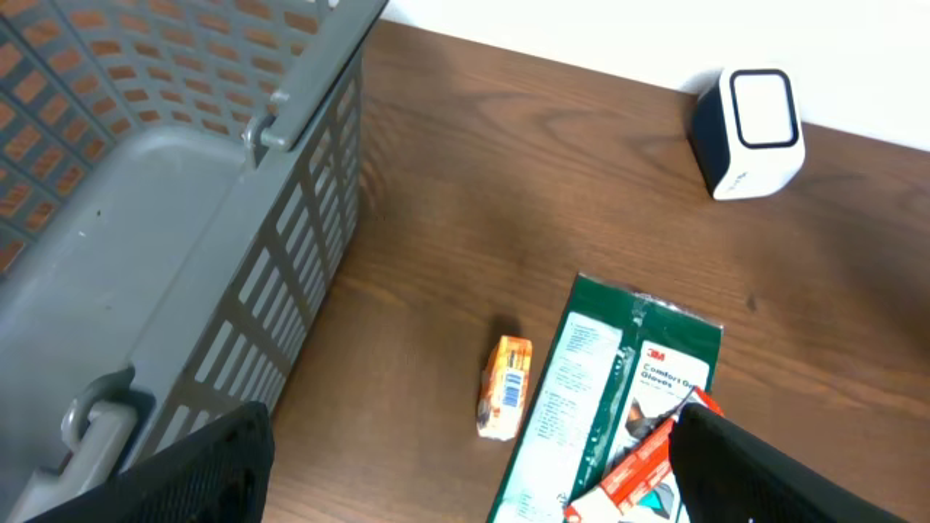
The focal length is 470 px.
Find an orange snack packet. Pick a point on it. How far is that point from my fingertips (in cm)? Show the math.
Where the fingertips would meet: pixel (461, 428), depth ≈ 9.5 cm
Orange snack packet: pixel (504, 379), depth ≈ 36.2 cm
Forward = object depth - fingertip depth = 36.2 - 9.5 = 26.7 cm
Right of the fingertips ≈ 3.0 cm
Down from the fingertips ≈ 5.8 cm
Straight-line distance = √(forward² + right² + down²) = √(26.7² + 3.0² + 5.8²) = 27.5 cm
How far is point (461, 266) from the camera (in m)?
0.454
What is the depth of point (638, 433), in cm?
38.5
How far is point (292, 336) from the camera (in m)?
0.322
